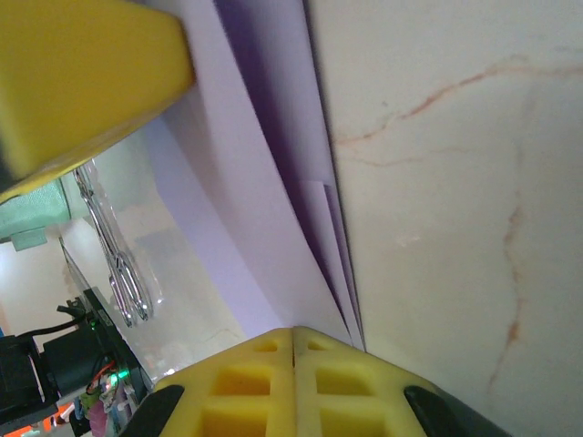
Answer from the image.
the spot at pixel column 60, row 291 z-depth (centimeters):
66.6
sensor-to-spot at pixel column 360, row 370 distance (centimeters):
7.1
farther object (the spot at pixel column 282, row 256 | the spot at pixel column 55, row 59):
spot at pixel column 282, row 256
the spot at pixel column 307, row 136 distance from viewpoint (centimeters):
6.8
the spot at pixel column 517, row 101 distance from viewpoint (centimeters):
4.1
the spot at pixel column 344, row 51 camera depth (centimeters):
5.7
